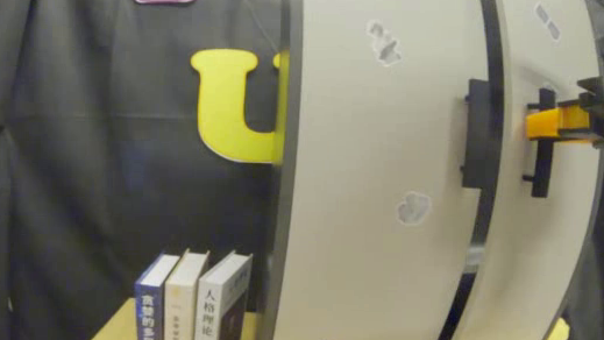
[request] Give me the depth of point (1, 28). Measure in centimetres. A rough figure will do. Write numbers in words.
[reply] sixty-seven centimetres
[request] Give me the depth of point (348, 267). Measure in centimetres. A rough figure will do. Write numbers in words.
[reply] forty-eight centimetres
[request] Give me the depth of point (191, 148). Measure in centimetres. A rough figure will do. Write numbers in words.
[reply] ninety-two centimetres
